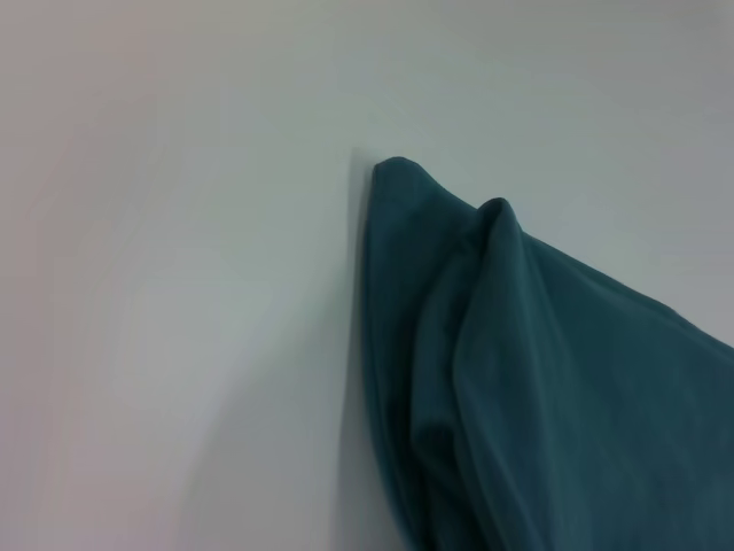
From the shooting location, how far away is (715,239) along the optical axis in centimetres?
47.7

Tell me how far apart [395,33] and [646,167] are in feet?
0.668

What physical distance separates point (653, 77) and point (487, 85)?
0.222 meters

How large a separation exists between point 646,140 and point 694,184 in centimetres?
4.8

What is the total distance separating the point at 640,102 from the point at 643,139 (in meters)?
0.047

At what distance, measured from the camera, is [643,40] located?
604 mm

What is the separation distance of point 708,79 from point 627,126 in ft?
0.718

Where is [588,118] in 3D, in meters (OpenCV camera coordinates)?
(0.151, -0.107, 0.466)

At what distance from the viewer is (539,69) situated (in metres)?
0.462

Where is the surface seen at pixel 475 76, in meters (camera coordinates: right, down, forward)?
(0.069, -0.122, 0.419)

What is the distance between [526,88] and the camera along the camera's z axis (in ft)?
1.436

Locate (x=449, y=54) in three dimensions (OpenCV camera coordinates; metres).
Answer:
(0.051, -0.131, 0.407)

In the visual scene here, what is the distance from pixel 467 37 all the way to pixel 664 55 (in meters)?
0.275

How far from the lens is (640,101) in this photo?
1.727ft

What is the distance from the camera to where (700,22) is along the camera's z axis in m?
0.732

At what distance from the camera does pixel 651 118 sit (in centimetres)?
52.3

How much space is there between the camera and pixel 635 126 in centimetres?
49.9

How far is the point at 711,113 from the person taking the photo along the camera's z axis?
0.603m
